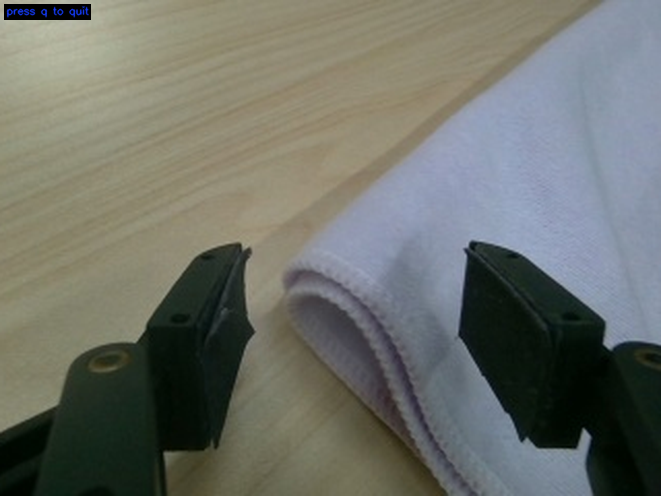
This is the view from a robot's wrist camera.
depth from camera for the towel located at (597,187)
about 19.3 centimetres

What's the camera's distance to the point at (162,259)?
about 13.0 centimetres

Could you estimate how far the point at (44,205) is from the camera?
about 12.7 centimetres

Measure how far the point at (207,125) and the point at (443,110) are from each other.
about 10.3 centimetres

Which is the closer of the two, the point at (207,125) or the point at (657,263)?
the point at (207,125)

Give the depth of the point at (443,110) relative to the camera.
about 20.0 centimetres

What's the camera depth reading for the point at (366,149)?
about 17.5 centimetres

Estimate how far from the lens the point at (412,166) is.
about 16.2 centimetres

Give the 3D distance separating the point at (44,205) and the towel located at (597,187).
about 20.8 centimetres

